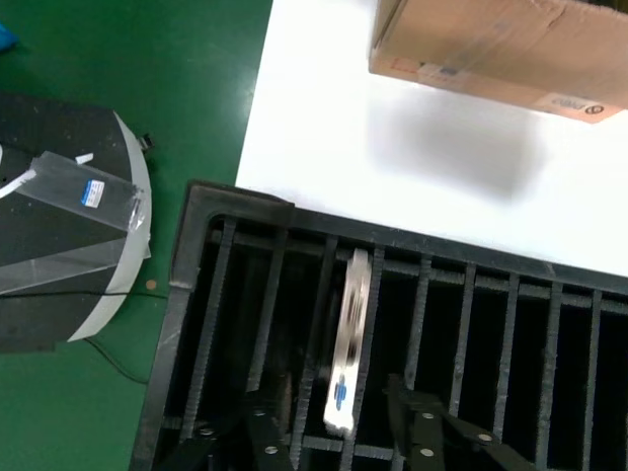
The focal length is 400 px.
The spot at <41, 442> — depth? In inches, please. Roughly is fine. Answer in a sentence.
Answer: From the lens, the spot at <41, 442> is about 38 inches away.
Depth check: which is nearer the camera, the spot at <79, 330> or the spot at <142, 351>? Answer in a sentence.
Answer: Of the spot at <79, 330> and the spot at <142, 351>, the lower depth value goes to the spot at <79, 330>.
Is the spot at <283, 121> farther from the camera than the spot at <200, 227>? Yes or no?
Answer: yes
am i right that the spot at <219, 141> is further from camera than the spot at <318, 204>
Yes or no?
Answer: yes
Q: distance between the spot at <142, 351> and the spot at <41, 442>? In inches, please. Roughly is fine. Answer in a sentence.
Answer: The Euclidean distance from the spot at <142, 351> to the spot at <41, 442> measures 12 inches.
